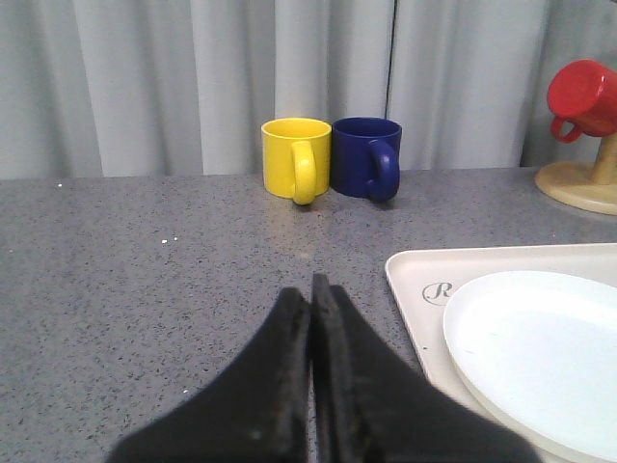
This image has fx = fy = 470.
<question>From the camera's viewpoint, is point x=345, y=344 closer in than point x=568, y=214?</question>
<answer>Yes.</answer>
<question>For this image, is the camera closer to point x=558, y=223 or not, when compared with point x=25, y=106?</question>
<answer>Yes.</answer>
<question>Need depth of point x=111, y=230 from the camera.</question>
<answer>The distance from the camera to point x=111, y=230 is 52.6 centimetres.</answer>
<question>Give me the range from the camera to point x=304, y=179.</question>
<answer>The distance from the camera to point x=304, y=179 is 54.4 centimetres.</answer>
